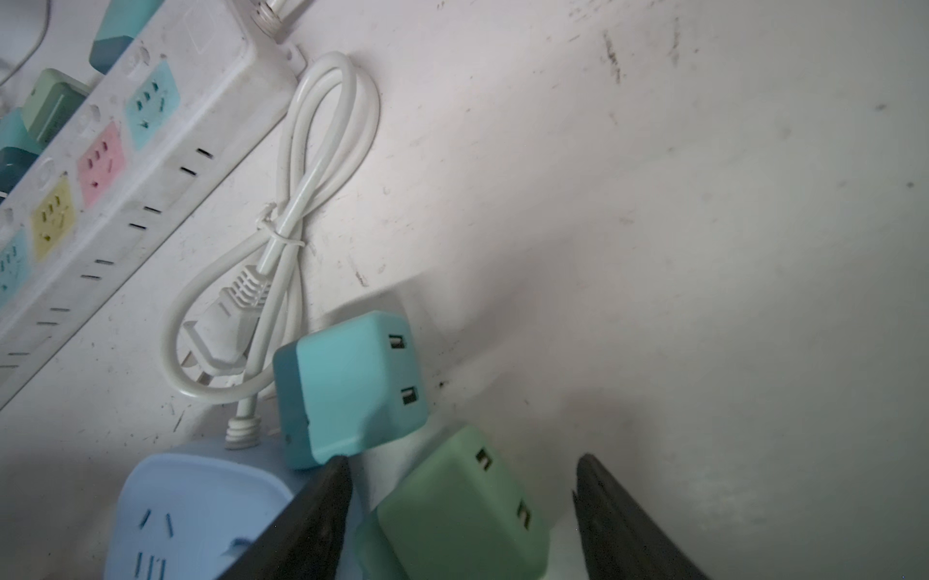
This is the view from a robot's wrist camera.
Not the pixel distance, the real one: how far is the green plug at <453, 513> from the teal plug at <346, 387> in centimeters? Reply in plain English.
Taking depth into account, the green plug at <453, 513> and the teal plug at <346, 387> are 4.8 centimetres apart.
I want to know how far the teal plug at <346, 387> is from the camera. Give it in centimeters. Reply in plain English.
The camera sees the teal plug at <346, 387> at a depth of 10.7 centimetres.
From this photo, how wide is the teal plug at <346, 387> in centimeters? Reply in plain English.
From the image, the width of the teal plug at <346, 387> is estimated at 5.0 centimetres.
